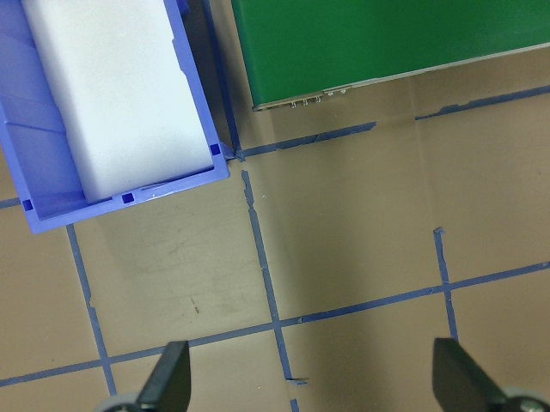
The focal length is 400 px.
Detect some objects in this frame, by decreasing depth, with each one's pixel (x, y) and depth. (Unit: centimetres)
- white foam sheet: [121, 93]; 48.1 cm
- green board: [291, 49]; 44.3 cm
- blue plastic bin: [40, 162]; 41.9 cm

